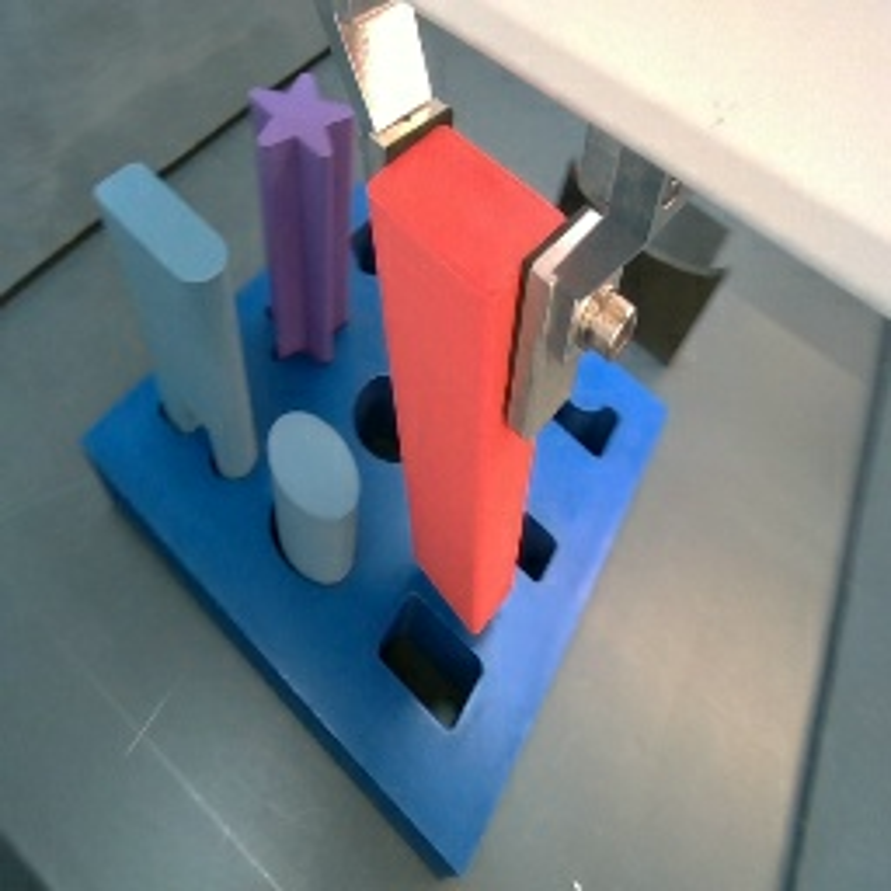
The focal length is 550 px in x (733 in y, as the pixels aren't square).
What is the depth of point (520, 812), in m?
0.272
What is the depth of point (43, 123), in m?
0.346
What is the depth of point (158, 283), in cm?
19.5
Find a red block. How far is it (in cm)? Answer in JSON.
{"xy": [454, 227], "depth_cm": 11.9}
